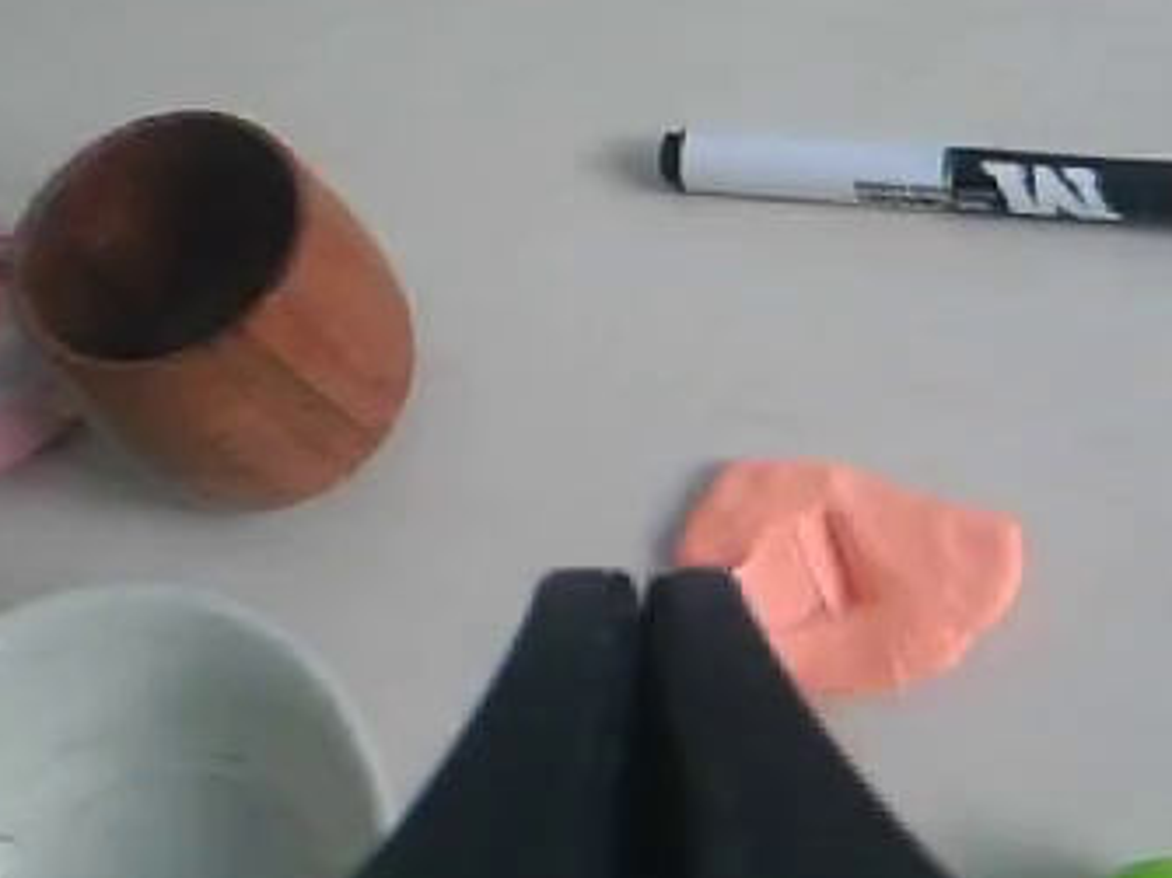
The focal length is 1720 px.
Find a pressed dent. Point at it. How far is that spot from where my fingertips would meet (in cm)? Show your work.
Where the fingertips would meet: pixel (646, 703), depth ≈ 12.0 cm
Pressed dent: pixel (858, 568), depth ≈ 36.6 cm
Forward = object depth - fingertip depth = 36.6 - 12.0 = 24.6 cm
Right of the fingertips ≈ 4.8 cm
Down from the fingertips ≈ 4.0 cm
Total distance = √(forward² + right² + down²) = √(24.6² + 4.8² + 4.0²) = 25.4 cm
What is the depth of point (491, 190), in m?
0.448
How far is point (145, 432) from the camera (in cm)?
36.2
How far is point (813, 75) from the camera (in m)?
0.447
